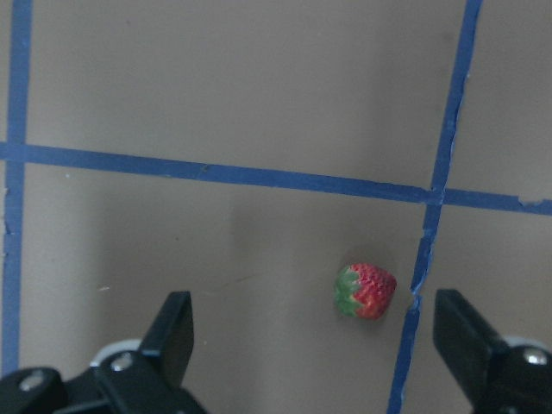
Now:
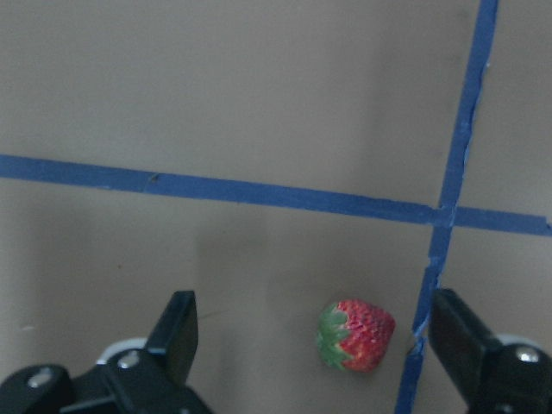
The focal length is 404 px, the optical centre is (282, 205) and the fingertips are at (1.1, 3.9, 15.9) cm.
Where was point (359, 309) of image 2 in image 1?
[368, 269]
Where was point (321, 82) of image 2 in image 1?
[336, 91]
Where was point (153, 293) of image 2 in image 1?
[203, 261]
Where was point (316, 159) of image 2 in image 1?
[333, 151]
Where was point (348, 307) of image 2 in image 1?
[359, 268]
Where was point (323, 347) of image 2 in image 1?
[339, 299]
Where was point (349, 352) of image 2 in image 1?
[361, 301]
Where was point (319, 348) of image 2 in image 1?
[336, 301]
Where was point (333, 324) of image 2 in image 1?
[347, 281]
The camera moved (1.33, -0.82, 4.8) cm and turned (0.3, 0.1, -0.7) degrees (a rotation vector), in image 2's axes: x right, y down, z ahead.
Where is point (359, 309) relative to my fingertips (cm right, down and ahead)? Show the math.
Same point in image 1: (368, 269)
Lens distortion: small
With the camera's turn undone = (368, 269) rotated by (-0.3, -0.1, 0.7) degrees = (367, 272)
Disparity in y = 272 - 309 = -37 px
Pixels from centre = 272 - 205 = 67 px
Depth = (focal length * move down - pixels from centre * move ahead) / disparity = (404 * (-0.82) - 67 * 4.8) / (-37) = (-331.28 - 321.6) / (-37) = -652.88 / (-37) = 17.6 cm
Right of the camera = (x - centre x) * depth / focal length = (359 - 282) * 17.6 / 404 = 3.4 cm
Down from the camera = (y - centre y) * depth / focal length = (309 - 205) * 17.6 / 404 = 4.5 cm
From the fingertips = (right, down, depth) - fingertips = (3.4, 4.5, 17.6) - (1.1, 3.9, 15.9) = (2.3, 0.6, 1.7) cm
Would the fingertips close on that exact spot? no
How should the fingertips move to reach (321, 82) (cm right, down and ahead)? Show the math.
Same point in image 1: (336, 91)
Lens distortion: small
With the camera's turn undone = (336, 91) rotated by (-0.3, -0.1, 0.7) degrees = (337, 94)
Disparity in x = 337 - 321 = 16 px
Pixels from centre = 337 - 282 = 55 px
Depth = (focal length * move right - pixels from centre * move ahead) / disparity = (404 * 1.33 - 55 * 4.8) / 16 = (537.32 - 264) / 16 = 273.32 / 16 = 17.1 cm
Right of the camera = (x - centre x) * depth / focal length = (321 - 282) * 17.1 / 404 = 1.7 cm
Down from the camera = (y - centre y) * depth / focal length = (82 - 205) * 17.1 / 404 = -5.2 cm
From the fingertips = (right, down, depth) - fingertips = (1.7, -5.2, 17.1) - (1.1, 3.9, 15.9) = (0.6, -9.1, 1.2) cm
Would the fingertips close on that exact spot? no
